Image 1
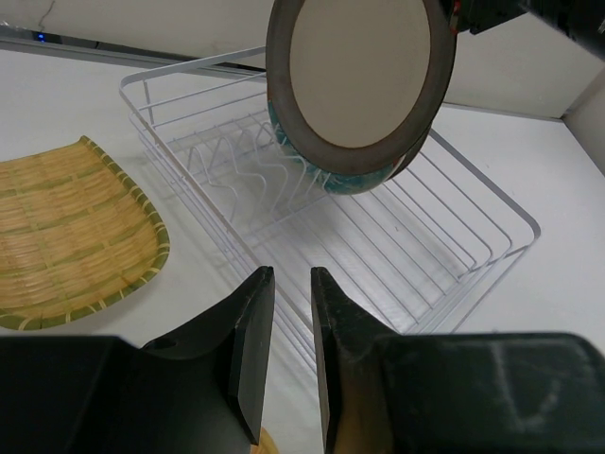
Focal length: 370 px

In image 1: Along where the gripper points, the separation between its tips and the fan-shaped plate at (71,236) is 0.156 meters.
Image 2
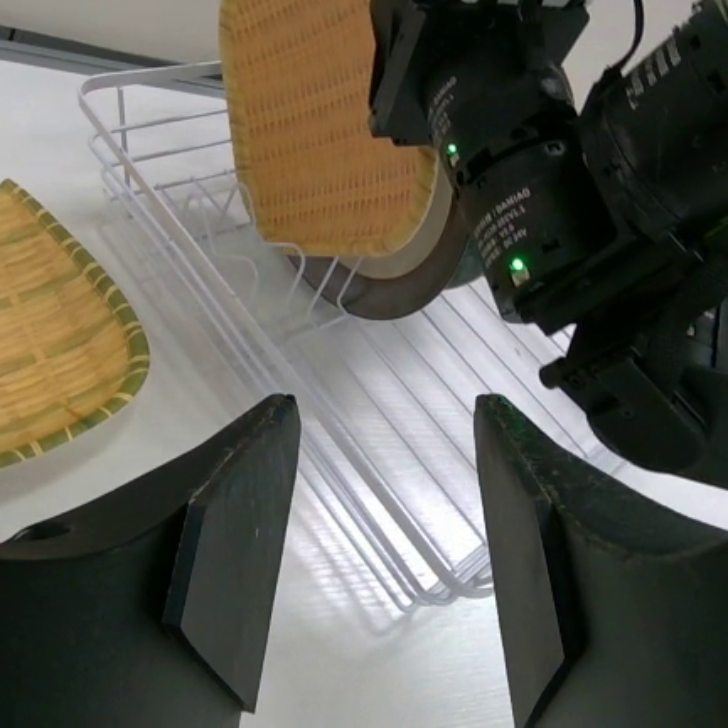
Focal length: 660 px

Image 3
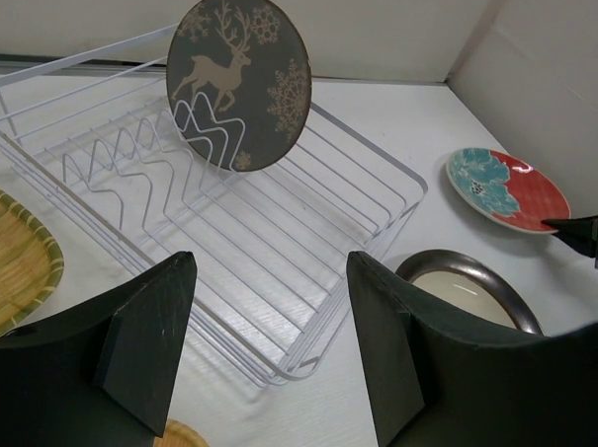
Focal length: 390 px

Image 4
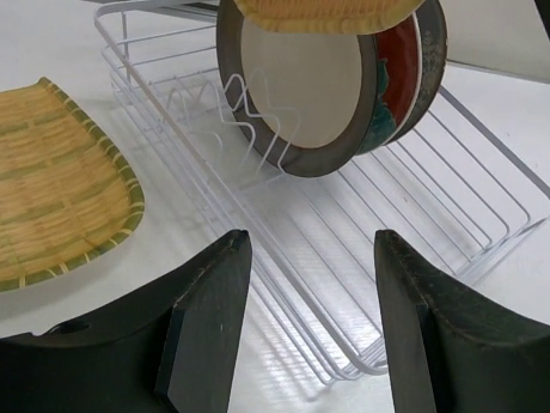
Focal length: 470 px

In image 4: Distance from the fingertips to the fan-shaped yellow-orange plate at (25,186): 0.372 meters.
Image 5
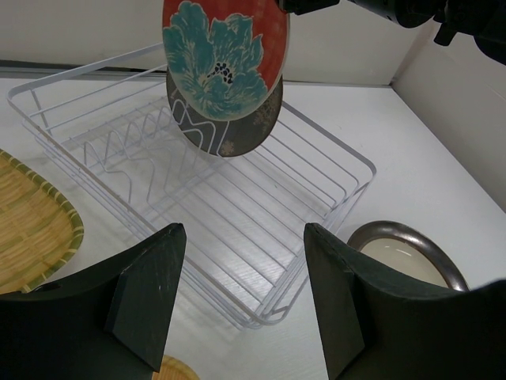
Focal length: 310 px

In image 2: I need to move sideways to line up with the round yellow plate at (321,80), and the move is 0.046 meters to the left.
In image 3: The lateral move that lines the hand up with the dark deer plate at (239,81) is 0.047 meters to the left.
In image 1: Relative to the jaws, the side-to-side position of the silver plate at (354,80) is 0.053 meters to the right.
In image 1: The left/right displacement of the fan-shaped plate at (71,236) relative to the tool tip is 0.237 meters to the left.
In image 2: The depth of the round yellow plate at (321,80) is 0.392 meters.
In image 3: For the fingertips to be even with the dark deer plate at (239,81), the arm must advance 0.341 meters.
